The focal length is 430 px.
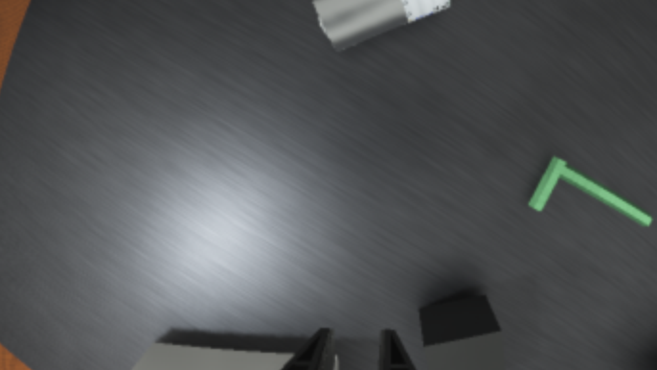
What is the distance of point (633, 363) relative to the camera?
7.81 inches

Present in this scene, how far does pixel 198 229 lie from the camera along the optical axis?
0.699 feet

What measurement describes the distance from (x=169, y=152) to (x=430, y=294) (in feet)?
0.486

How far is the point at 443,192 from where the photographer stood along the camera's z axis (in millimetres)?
193

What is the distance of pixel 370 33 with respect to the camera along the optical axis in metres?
0.165

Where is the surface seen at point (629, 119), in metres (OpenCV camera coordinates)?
(0.144, -0.035, 0.171)

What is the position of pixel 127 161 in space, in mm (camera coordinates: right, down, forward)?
(-106, -14, 211)

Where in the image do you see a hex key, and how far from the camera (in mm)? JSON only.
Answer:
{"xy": [587, 186], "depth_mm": 175}

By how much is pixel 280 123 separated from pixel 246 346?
0.122 m

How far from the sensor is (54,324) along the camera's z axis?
0.806ft

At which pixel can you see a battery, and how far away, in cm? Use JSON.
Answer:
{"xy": [382, 0], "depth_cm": 15.4}

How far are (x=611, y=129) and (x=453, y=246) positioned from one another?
0.323 ft

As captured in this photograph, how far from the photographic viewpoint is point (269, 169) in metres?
0.201

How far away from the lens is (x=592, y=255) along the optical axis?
0.189m

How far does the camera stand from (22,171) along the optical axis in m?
0.222
